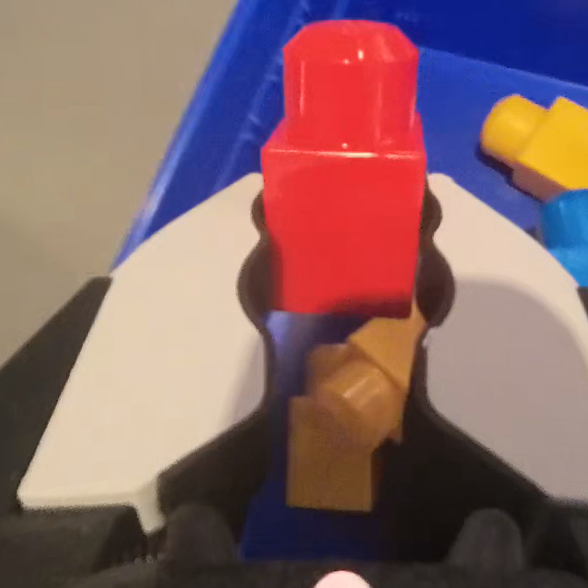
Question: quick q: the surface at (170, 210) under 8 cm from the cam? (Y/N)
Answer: N

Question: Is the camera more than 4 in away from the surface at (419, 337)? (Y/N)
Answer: Y

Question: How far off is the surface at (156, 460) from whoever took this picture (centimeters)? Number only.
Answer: 7.0

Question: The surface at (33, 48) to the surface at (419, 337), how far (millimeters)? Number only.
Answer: 277

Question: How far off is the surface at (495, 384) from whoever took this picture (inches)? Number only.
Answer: 3.0

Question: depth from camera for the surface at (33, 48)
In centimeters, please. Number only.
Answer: 32.4

